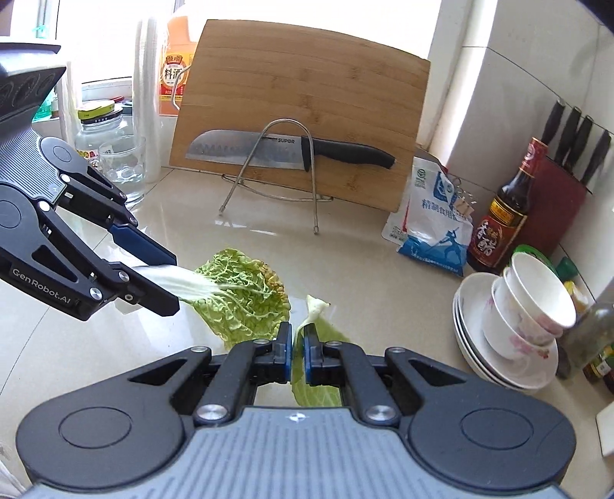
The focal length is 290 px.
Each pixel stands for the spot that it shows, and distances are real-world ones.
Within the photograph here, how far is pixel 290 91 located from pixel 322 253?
23.3 centimetres

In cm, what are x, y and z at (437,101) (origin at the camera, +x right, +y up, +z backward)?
(26.7, 31.1, -43.9)

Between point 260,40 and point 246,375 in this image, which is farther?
point 260,40

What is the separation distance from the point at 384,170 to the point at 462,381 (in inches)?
14.31

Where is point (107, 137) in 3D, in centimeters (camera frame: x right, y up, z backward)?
(-32.5, 21.5, -37.2)

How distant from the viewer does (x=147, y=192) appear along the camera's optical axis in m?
0.430

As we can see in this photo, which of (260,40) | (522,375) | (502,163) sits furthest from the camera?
(502,163)

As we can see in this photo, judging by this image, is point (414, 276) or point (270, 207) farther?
point (270, 207)

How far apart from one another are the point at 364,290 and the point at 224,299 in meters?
0.201

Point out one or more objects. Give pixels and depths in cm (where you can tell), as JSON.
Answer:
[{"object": "orange bottle", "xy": [179, 65], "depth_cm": 37.3}, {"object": "wire rack", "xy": [309, 169]}, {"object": "lidded jar", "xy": [98, 127], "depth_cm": 35.5}, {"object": "smooth pale-green cabbage leaf", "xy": [321, 334]}, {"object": "red knife block", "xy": [557, 200]}, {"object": "bamboo cutting board", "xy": [307, 100], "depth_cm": 35.3}]

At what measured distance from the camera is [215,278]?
0.208 m

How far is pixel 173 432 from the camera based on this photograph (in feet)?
0.151

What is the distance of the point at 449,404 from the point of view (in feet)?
0.176

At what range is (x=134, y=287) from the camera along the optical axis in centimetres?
14.7

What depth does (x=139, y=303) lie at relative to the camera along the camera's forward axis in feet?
0.506

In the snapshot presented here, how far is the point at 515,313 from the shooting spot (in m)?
0.229

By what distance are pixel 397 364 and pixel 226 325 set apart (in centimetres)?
13.4

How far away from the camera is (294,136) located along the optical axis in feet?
1.186
